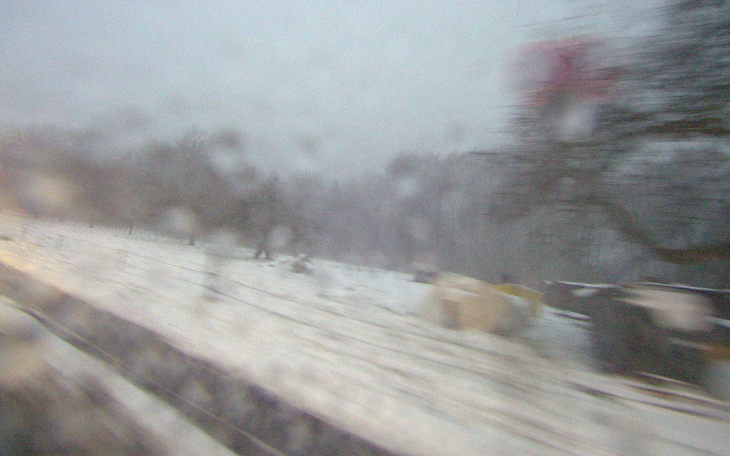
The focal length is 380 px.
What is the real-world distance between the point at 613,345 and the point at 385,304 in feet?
18.7

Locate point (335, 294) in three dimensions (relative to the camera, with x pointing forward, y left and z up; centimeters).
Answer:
(1071, 88, -155)

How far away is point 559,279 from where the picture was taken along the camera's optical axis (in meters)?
2.21

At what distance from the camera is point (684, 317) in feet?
18.2

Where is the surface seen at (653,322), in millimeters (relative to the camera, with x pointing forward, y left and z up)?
(5571, -4255, -1197)

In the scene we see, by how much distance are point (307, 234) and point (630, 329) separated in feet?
66.2

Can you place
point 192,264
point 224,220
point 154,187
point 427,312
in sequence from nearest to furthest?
1. point 427,312
2. point 192,264
3. point 224,220
4. point 154,187

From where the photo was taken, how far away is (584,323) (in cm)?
1550

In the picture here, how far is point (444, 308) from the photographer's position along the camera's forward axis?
8.85 metres

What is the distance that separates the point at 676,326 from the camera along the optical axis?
215 inches

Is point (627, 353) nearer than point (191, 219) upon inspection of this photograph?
Yes

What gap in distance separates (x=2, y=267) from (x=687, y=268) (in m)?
11.5

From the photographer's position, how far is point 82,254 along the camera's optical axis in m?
9.02

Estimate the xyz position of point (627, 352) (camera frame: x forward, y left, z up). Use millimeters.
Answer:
(5834, -4056, -1704)

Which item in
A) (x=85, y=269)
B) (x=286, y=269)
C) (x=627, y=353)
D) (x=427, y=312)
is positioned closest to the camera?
(x=627, y=353)

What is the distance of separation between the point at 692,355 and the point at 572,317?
1301 cm

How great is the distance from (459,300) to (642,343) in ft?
10.7

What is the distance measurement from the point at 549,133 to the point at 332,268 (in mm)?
25111

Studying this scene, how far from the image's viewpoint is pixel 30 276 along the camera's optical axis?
6.20 metres

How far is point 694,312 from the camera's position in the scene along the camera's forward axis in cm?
555

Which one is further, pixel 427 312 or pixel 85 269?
pixel 427 312

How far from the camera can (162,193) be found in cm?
2607

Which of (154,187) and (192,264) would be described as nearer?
(192,264)
